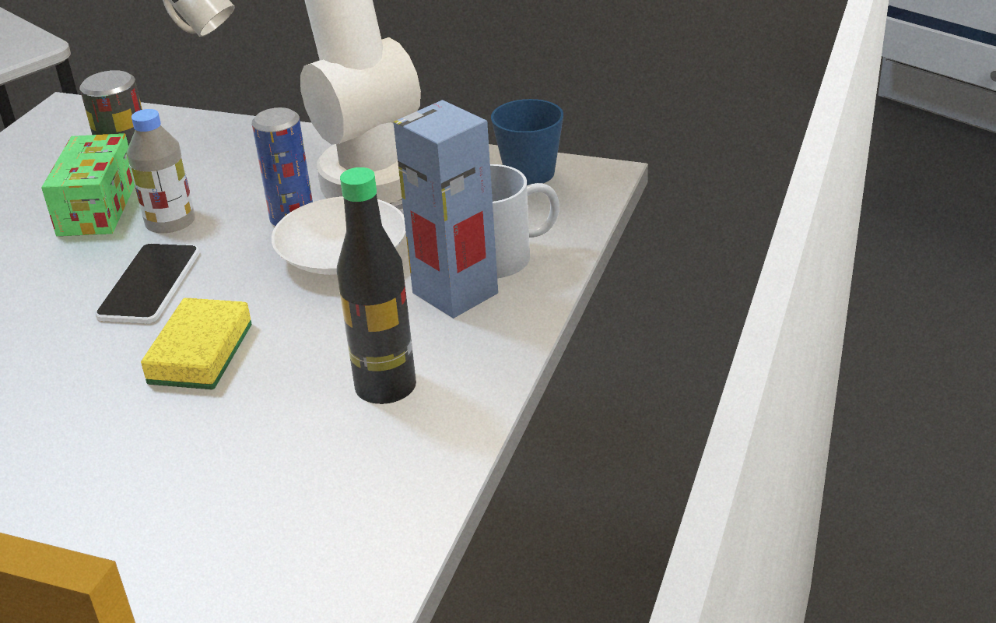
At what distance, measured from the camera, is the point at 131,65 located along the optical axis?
3561mm

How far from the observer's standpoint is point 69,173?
1.466 meters

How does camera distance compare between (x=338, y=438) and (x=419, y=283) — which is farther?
(x=419, y=283)

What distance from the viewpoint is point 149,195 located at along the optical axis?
1447 mm

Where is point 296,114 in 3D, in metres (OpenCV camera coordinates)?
(-0.226, -0.219, 1.411)

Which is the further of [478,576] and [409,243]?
[478,576]

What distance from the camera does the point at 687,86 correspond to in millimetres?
3271

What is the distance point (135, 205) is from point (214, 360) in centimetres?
39.0

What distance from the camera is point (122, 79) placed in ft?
5.044

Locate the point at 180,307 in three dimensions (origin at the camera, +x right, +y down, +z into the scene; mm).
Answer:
(-327, -4, 1299)

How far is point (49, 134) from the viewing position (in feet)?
5.576

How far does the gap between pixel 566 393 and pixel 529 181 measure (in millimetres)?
833

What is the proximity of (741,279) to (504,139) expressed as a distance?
117.9 centimetres

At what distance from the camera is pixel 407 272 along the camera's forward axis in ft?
4.534

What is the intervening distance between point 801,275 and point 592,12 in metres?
3.039

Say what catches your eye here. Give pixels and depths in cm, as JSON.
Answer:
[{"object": "box", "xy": [447, 206], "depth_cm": 123.2}]

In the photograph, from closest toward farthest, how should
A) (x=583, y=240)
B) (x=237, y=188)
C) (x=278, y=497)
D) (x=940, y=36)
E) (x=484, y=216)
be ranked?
(x=278, y=497)
(x=484, y=216)
(x=583, y=240)
(x=237, y=188)
(x=940, y=36)

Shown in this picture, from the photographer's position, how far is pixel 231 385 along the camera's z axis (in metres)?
1.236
